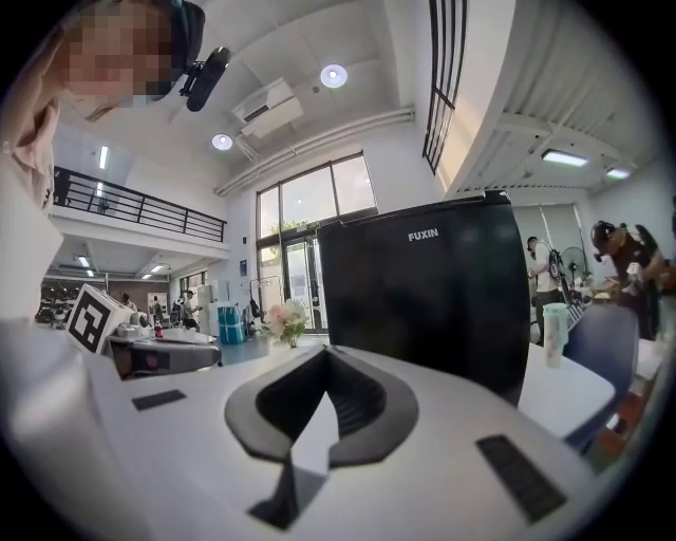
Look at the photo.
### i need the depth for point (235, 333)
[A] 1.7 m
[B] 3.3 m
[C] 6.3 m
B

### How far away from the viewer does point (289, 228) sit?
[A] 6.7 m
[B] 2.6 m
[C] 10.7 m
[D] 4.2 m
D

### how far away is point (214, 145) from the camera in this shot
[A] 3.0 m
[B] 5.9 m
A

### is point (395, 187) more distant from the lens than point (288, 210)
[A] No
[B] Yes
A

### depth of point (298, 255)
[A] 4.0 m
[B] 5.9 m
[C] 8.7 m
[D] 12.7 m
A

### Estimate depth: point (250, 273).
[A] 4.2 m
[B] 7.4 m
A

